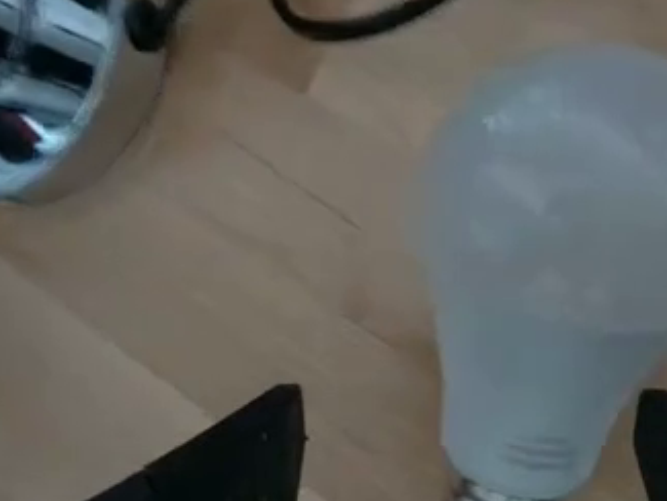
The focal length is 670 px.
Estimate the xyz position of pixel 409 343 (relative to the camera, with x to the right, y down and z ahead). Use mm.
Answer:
(19, 23, 164)

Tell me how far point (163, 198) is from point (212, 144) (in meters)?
0.021

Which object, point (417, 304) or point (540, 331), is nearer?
point (540, 331)

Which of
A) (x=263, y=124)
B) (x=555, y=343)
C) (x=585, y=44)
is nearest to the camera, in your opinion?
(x=555, y=343)

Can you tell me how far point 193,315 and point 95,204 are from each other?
4.6 centimetres

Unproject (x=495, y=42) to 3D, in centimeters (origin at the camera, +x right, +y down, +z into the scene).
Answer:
(3.9, -5.0, 15.9)

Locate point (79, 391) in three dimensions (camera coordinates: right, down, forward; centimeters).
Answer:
(-7.5, 4.2, 20.4)

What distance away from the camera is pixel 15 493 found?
0.694ft

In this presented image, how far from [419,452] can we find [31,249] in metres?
0.133

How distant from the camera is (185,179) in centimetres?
19.2

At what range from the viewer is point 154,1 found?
0.188 metres

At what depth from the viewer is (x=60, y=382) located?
206 mm

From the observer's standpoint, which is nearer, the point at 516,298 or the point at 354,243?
the point at 516,298

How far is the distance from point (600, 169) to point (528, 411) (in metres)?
0.049

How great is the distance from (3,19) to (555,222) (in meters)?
0.146

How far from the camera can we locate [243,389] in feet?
0.596

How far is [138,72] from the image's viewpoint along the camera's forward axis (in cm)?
18.8

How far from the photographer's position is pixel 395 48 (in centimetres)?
16.9

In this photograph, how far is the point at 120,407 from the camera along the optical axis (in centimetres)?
19.8

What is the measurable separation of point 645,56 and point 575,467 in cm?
9.2

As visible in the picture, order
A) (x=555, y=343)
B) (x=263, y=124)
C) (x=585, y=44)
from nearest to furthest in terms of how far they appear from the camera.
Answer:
(x=555, y=343) → (x=585, y=44) → (x=263, y=124)

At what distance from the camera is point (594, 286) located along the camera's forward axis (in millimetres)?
119

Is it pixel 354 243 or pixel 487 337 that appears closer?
pixel 487 337
